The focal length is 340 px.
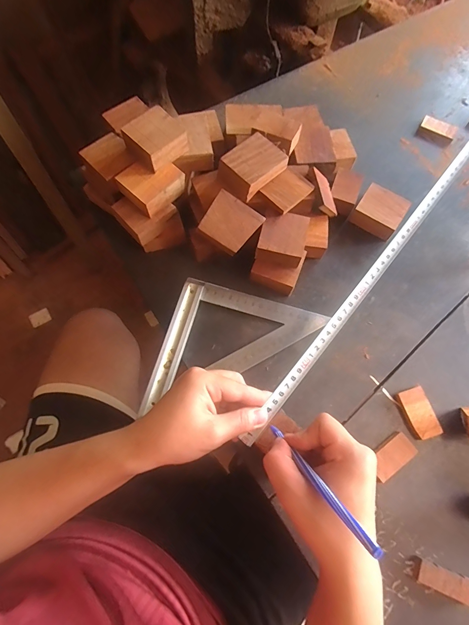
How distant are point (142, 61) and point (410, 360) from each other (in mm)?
1242

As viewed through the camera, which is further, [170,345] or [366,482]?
[170,345]

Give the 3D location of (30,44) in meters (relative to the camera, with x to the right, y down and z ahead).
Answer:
(-0.613, -0.807, 1.015)

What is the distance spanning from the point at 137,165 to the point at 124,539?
17.62 inches

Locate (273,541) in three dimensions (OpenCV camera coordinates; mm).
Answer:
(52, 310, 457)

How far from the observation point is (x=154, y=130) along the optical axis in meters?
0.38

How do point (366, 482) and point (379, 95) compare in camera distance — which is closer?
point (366, 482)

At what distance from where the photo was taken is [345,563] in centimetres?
24.7

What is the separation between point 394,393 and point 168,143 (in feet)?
1.27

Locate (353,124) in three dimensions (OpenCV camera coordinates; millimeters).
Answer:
(192, -304, 544)

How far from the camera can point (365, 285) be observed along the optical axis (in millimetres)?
362

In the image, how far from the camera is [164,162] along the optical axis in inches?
15.34

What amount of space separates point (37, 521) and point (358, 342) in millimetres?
388

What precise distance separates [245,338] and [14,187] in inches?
51.03

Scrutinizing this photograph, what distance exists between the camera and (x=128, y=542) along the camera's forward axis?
403 millimetres

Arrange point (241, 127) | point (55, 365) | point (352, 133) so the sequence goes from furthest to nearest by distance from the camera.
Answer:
point (55, 365), point (352, 133), point (241, 127)

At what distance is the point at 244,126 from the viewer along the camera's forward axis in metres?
0.47

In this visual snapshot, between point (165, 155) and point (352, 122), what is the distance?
0.34 metres

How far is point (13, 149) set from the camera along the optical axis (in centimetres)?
99.0

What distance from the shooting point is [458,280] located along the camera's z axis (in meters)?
0.46

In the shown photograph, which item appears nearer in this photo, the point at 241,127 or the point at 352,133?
the point at 241,127

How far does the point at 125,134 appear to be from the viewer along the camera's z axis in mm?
387

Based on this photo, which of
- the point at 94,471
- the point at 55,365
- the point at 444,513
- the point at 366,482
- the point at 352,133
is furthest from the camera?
the point at 55,365
